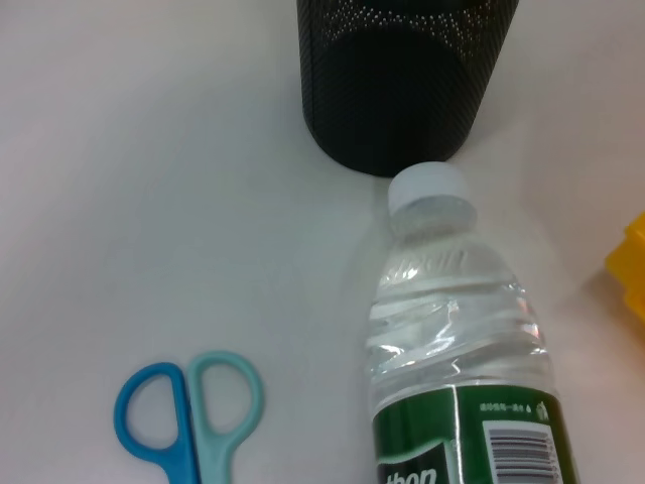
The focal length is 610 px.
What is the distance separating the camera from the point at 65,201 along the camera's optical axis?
259 millimetres

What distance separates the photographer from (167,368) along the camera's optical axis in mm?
225

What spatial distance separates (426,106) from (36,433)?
18.2 centimetres

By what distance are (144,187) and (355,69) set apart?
109 millimetres

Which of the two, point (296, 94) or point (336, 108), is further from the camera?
point (296, 94)

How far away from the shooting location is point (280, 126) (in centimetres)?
27.5

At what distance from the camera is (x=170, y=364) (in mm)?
227

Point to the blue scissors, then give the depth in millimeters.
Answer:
[191, 412], 220 millimeters

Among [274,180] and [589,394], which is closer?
[589,394]

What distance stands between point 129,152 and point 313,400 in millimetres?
135

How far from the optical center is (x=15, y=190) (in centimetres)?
26.1

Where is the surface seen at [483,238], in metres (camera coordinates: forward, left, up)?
(0.252, -0.063, 0.002)

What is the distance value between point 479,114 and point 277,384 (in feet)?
0.492

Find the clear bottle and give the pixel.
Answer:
(455,333)

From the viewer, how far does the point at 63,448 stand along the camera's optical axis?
0.218 meters

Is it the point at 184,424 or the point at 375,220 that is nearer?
the point at 184,424

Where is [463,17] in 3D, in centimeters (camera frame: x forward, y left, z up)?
(18.3, -4.0, 6.7)

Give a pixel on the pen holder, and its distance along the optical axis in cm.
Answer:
[403, 92], 21.3 cm

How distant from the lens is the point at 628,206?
0.259m

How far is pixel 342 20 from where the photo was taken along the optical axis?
191 millimetres
